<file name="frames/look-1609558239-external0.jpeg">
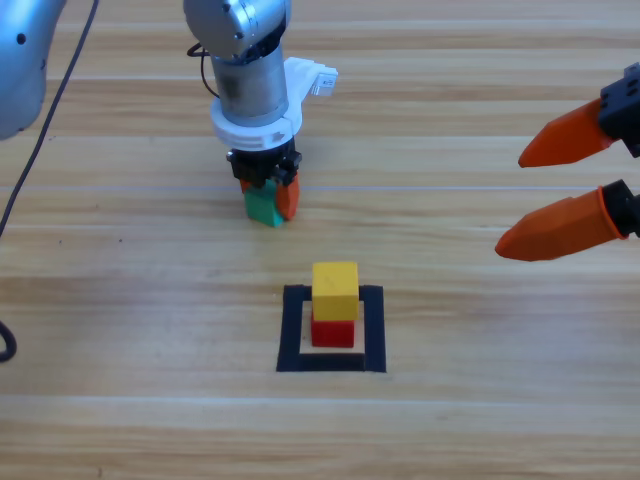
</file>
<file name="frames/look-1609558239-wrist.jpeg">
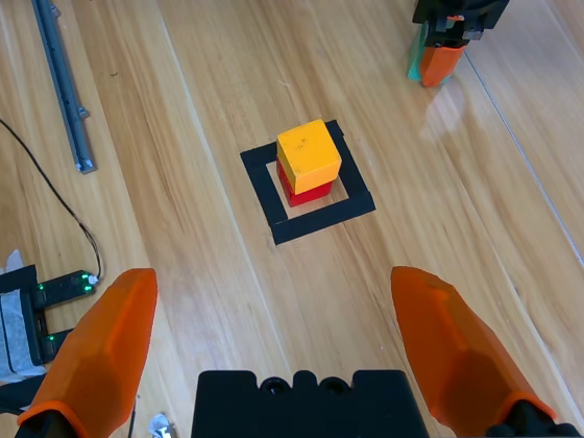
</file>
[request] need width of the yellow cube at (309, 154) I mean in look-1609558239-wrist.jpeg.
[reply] 43 mm
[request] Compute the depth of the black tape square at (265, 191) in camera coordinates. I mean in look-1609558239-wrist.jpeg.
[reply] 402 mm
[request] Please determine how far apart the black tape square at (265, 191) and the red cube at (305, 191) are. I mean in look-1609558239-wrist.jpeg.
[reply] 58 mm
